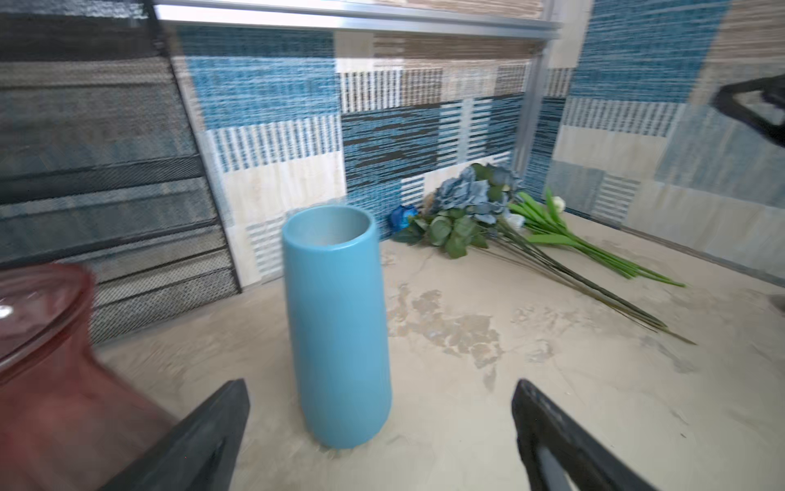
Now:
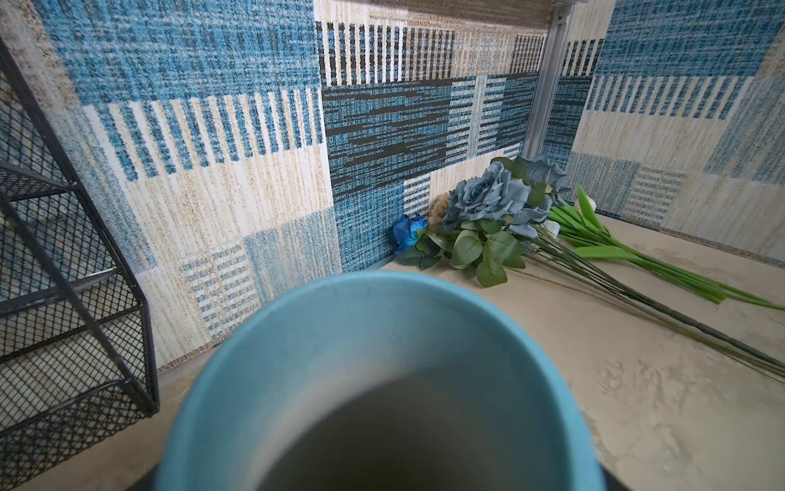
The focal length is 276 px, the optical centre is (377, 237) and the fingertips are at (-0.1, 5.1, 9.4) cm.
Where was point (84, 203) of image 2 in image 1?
[206, 183]
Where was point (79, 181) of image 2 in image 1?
[205, 171]
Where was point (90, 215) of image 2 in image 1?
[208, 190]
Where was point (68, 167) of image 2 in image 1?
[203, 164]
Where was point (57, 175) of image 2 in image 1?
[197, 168]
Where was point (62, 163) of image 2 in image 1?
[200, 162]
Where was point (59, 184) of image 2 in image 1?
[196, 172]
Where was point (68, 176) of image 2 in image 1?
[201, 168]
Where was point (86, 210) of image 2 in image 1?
[206, 187]
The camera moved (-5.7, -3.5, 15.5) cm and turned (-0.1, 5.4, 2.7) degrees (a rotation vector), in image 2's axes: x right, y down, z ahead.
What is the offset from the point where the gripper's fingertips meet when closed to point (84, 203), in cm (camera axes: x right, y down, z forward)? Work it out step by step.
In image 1: (206, 183)
Lens distortion: small
Corrected for the turn = (206, 183) rotated by (0.1, -5.4, -2.7) degrees = (165, 188)
Shift in x = 165 − 84 = 81 px
Pixels from centre = 165 − 377 = -212 px
Depth = (focal length × move right − pixels from centre × move ahead) ÷ shift = (276 × (-5.7) − (-212) × 15.5) ÷ 81 = (-1573.2 − (-3286)) ÷ 81 = 1712.8 ÷ 81 = 21.1 cm
Right of the camera = (x − centre x) × depth ÷ focal length = (84 − 377) × 21.1 ÷ 276 = -22.4 cm
Down from the camera = (y − centre y) × depth ÷ focal length = (203 − 237) × 21.1 ÷ 276 = -2.6 cm
From the fingertips = (right, down, depth) − fingertips = (-22.4, -2.6, 21.1) − (-0.1, 5.1, 9.4) = (-22.3, -7.7, 11.7) cm
Between the fingers? no
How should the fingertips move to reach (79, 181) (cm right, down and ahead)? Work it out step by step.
In image 1: (205, 171)
Lens distortion: small
Corrected for the turn = (205, 171) rotated by (0.1, -5.4, -2.7) degrees = (163, 175)
Shift in x = 163 − 79 = 84 px
Pixels from centre = 163 − 377 = -214 px
Depth = (focal length × move right − pixels from centre × move ahead) ÷ shift = (276 × (-5.7) − (-214) × 15.5) ÷ 84 = (-1573.2 − (-3317)) ÷ 84 = 1743.8 ÷ 84 = 20.8 cm
Right of the camera ≈ -22.5 cm
Down from the camera ≈ -4.0 cm
From the fingertips = (right, down, depth) − fingertips = (-22.5, -4.0, 20.8) − (-0.1, 5.1, 9.4) = (-22.4, -9.1, 11.4) cm
Between the fingers? no
